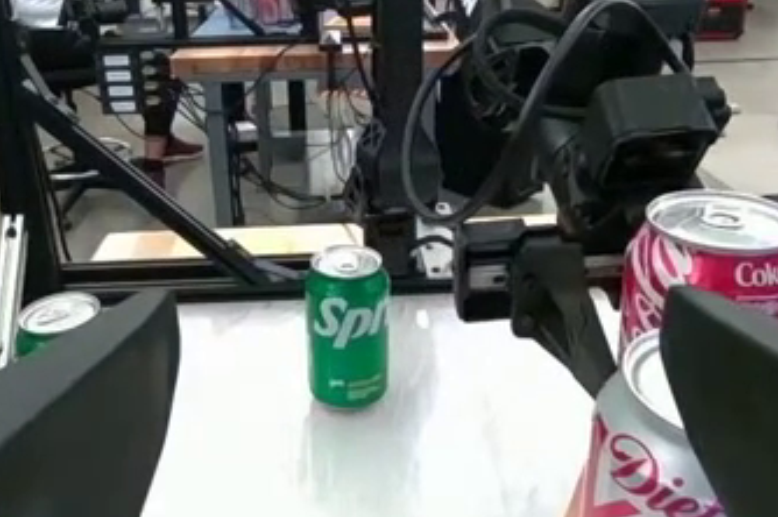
Please estimate how far the red can seen at (720, 241) lies ahead of the gripper tips along its pointing axis. -> 5.9 inches
Left or right of the claw is the red can seen at (720, 241)? -> right
